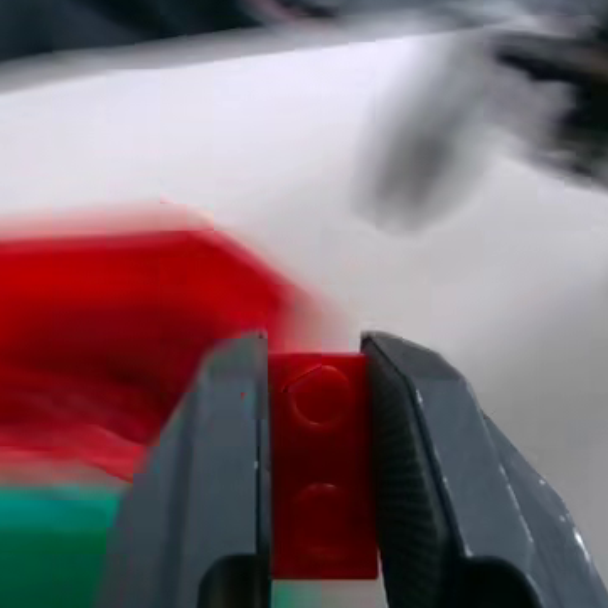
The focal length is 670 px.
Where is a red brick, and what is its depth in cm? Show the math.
Position in the image: (322, 465)
Opposite edges: (320, 353), (326, 579)
Size in the image = √((326 - 320)² + (579 - 353)²) = 226 px
True size ≈ 2.9 cm
Distance = focal length × true size / size in the image = 670 × 2.9 / 226 = 8.6 cm
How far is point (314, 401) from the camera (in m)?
0.088
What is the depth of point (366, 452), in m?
0.087
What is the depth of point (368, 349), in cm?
9.3
